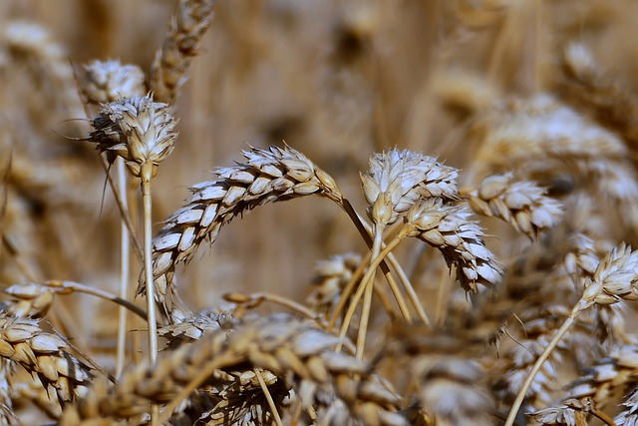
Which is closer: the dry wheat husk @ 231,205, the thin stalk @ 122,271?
the dry wheat husk

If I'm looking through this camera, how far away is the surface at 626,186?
approx. 0.624 metres

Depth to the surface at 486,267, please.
approx. 0.379 metres

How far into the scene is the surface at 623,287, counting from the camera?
approx. 0.387 metres

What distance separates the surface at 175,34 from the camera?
approx. 0.463 metres

